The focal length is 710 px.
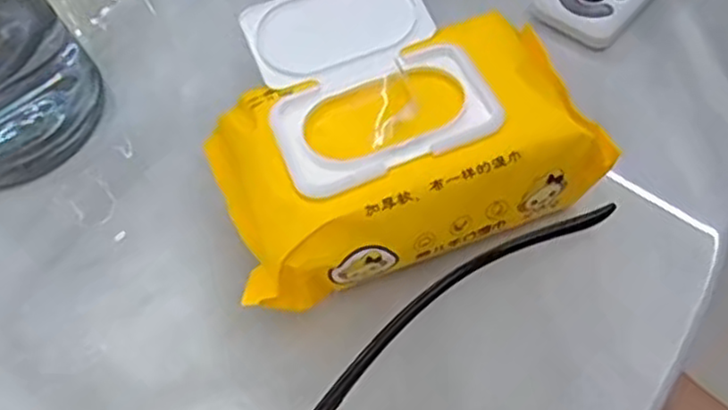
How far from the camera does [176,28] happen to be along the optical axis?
0.460 meters

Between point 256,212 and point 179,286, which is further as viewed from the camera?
point 179,286

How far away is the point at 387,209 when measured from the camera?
303 mm

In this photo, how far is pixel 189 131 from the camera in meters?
0.416

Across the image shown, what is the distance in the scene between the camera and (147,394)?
1.100ft

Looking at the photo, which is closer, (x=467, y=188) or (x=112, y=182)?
(x=467, y=188)

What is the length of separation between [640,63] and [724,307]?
1216 millimetres

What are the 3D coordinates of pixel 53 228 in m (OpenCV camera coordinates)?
(-0.156, 0.013, 0.390)

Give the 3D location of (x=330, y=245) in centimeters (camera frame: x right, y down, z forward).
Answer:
(-1.2, 1.7, 30.4)

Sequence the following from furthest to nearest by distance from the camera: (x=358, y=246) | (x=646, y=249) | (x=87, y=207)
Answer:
(x=87, y=207) → (x=646, y=249) → (x=358, y=246)

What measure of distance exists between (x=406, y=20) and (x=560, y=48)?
0.377ft

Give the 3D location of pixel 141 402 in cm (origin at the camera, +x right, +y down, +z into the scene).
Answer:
(-9.8, 8.9, 33.3)

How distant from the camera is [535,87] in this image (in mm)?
322

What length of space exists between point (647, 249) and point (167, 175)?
0.255m

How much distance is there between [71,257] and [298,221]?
0.462 ft

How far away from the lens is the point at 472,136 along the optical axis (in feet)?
1.016

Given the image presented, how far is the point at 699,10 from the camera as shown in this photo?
1.368 feet

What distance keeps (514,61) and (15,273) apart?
0.266 m

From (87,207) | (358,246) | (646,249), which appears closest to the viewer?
(358,246)

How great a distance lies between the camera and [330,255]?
30.6 cm

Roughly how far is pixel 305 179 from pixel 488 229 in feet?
0.289

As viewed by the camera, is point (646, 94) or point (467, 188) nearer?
point (467, 188)

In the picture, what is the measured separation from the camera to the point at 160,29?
0.458m
